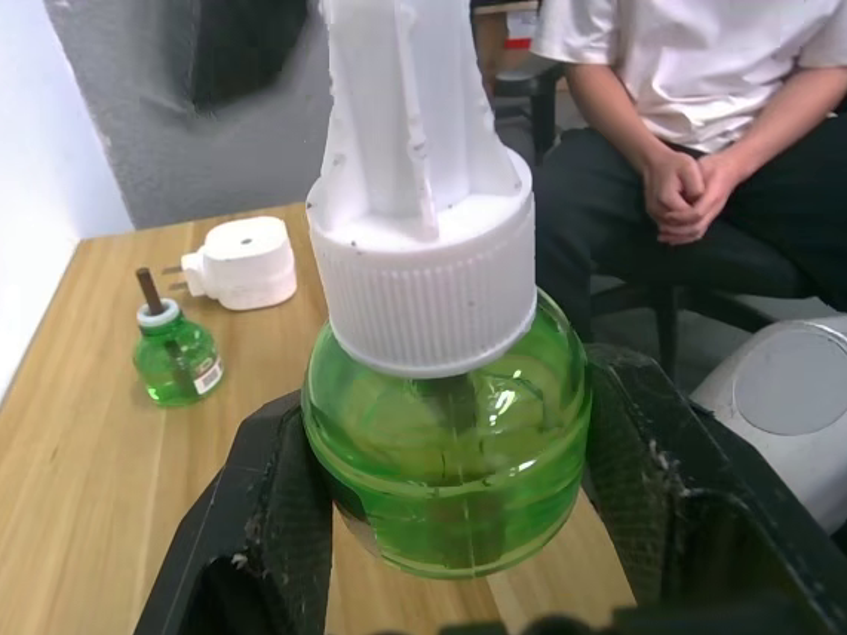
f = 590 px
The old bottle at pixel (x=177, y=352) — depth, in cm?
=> 31
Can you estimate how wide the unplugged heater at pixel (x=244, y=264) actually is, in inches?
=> 3
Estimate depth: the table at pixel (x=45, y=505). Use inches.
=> 11
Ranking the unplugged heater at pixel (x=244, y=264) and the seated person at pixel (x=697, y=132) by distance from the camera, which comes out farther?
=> seated person
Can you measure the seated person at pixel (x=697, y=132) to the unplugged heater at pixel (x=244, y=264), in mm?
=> 766
